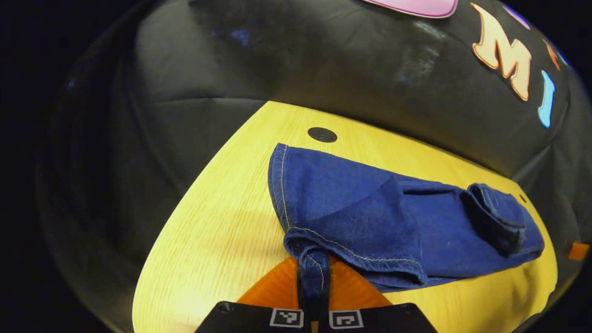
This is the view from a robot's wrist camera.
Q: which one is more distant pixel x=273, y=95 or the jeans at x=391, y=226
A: pixel x=273, y=95
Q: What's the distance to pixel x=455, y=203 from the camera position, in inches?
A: 8.6
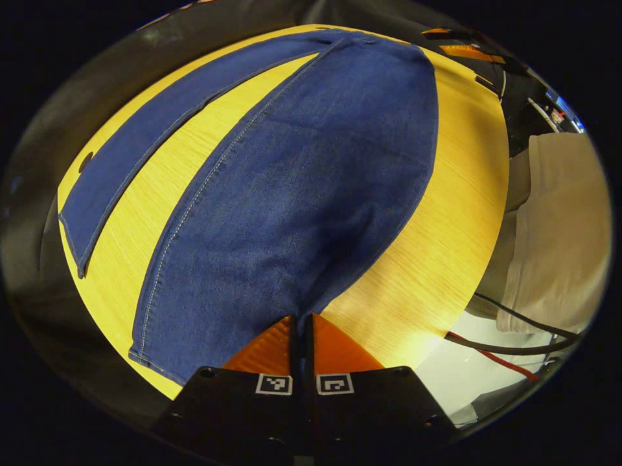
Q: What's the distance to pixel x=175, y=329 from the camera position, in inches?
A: 5.1
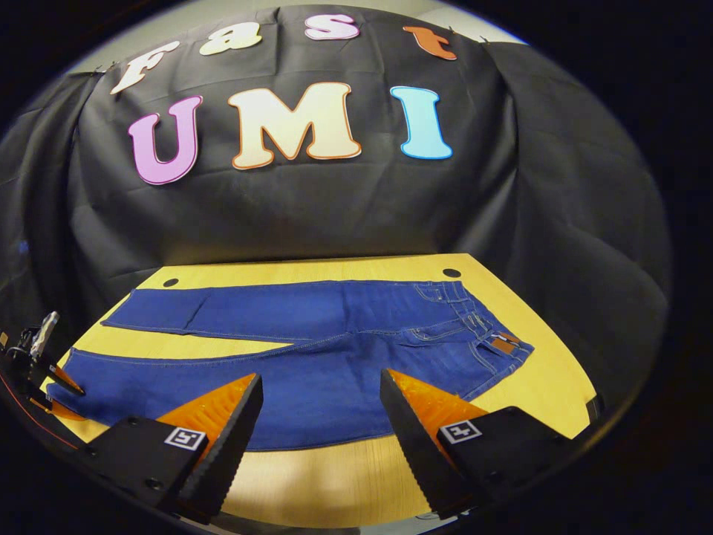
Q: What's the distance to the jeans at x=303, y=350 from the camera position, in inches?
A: 14.1
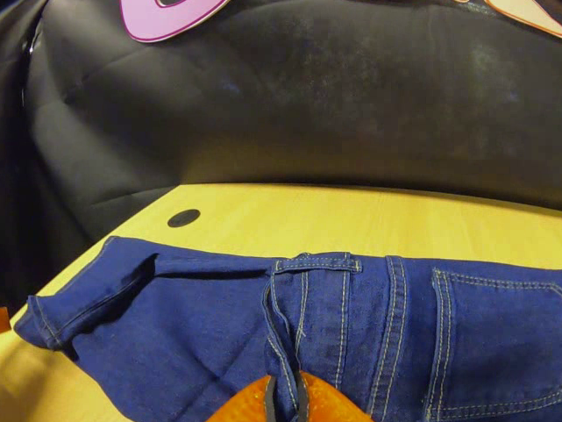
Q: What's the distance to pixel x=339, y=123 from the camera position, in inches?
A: 14.4
